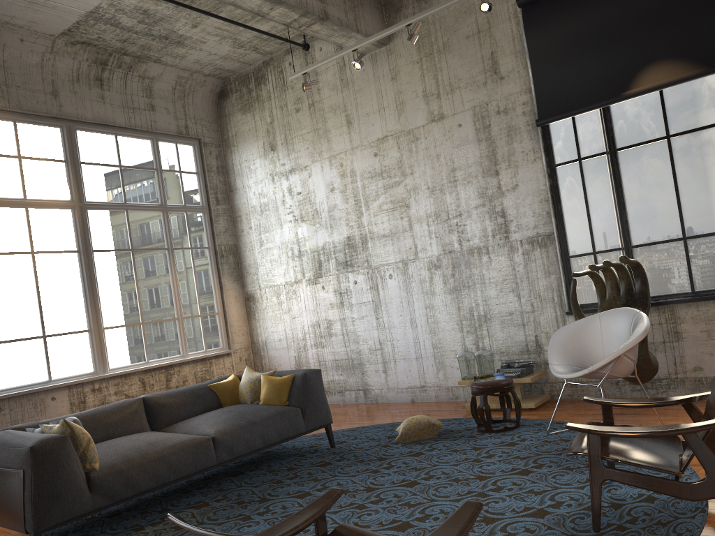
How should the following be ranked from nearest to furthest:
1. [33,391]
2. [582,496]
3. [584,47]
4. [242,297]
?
[582,496] < [584,47] < [33,391] < [242,297]

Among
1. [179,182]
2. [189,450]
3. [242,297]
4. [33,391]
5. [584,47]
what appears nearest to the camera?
[189,450]

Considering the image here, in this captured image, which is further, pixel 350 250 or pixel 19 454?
pixel 350 250

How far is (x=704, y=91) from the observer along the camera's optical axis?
19.7 ft

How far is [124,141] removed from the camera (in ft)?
28.8

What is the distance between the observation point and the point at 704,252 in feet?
20.0

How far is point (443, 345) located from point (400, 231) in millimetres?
1594

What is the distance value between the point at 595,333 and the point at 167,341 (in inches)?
233

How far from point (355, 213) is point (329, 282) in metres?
1.07

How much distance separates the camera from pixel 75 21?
293 inches

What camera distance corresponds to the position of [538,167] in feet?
22.8

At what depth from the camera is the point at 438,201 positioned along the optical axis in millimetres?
7749

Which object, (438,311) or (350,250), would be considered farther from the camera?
(350,250)

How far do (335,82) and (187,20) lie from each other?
2067 mm

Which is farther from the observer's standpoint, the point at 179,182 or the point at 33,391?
the point at 179,182

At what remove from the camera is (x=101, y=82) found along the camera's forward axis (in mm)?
8511

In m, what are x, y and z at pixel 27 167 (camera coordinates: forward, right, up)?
(7.65, -4.08, 1.49)

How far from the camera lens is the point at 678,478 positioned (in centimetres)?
325

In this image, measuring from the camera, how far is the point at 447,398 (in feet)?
25.9

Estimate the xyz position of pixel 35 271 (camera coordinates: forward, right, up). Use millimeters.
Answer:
(7551, -3932, 197)

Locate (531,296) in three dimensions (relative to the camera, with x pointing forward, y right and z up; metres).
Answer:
(7.11, 1.99, -0.10)

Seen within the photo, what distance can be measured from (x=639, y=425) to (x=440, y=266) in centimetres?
315

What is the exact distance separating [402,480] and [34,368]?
498 cm
